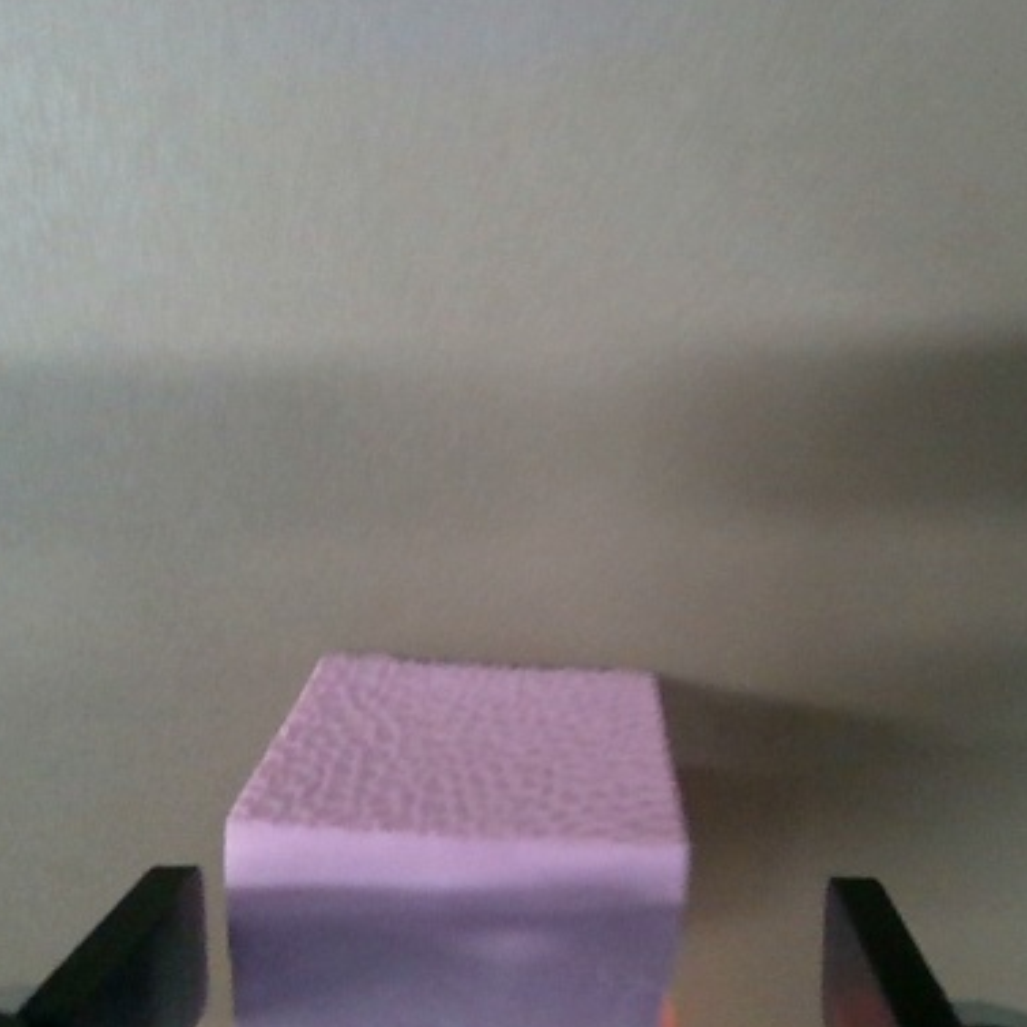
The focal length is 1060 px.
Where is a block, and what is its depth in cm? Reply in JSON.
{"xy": [456, 856], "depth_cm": 12.5}
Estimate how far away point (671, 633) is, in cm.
18.6
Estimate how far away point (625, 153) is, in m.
0.17
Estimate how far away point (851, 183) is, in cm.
16.9
